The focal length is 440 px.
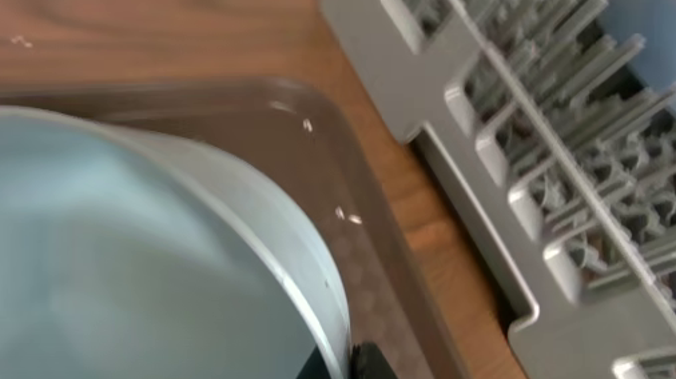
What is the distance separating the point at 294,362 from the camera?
4.65 inches

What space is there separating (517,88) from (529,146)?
34 millimetres

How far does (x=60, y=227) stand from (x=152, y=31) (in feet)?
0.723

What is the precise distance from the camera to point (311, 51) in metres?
0.351

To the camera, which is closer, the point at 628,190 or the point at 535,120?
the point at 535,120

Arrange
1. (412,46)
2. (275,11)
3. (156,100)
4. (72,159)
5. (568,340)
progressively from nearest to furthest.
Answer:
1. (72,159)
2. (568,340)
3. (156,100)
4. (412,46)
5. (275,11)

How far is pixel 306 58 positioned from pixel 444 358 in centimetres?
24.0

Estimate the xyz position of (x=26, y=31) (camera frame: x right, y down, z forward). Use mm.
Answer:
(-188, -95, 265)

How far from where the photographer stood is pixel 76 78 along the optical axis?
26.1 centimetres

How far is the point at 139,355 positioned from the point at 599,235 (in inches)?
8.79

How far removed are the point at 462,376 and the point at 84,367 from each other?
0.665ft

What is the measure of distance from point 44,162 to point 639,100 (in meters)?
0.387

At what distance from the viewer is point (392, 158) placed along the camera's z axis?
325mm

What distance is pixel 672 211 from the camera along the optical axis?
1.303 feet

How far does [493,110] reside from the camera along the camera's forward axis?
27.1cm

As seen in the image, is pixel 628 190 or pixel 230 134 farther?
pixel 628 190

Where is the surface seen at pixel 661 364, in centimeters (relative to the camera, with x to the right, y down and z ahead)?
(16.4, 8.9, 21.2)

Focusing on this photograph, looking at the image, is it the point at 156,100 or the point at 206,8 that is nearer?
the point at 156,100

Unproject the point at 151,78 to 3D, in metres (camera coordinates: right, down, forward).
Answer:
(-0.119, -0.071, 0.281)

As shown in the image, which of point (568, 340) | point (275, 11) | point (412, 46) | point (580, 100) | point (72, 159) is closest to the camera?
point (72, 159)

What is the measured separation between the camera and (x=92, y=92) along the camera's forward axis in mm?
255

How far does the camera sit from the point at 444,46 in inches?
11.18

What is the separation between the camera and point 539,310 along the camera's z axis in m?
0.259
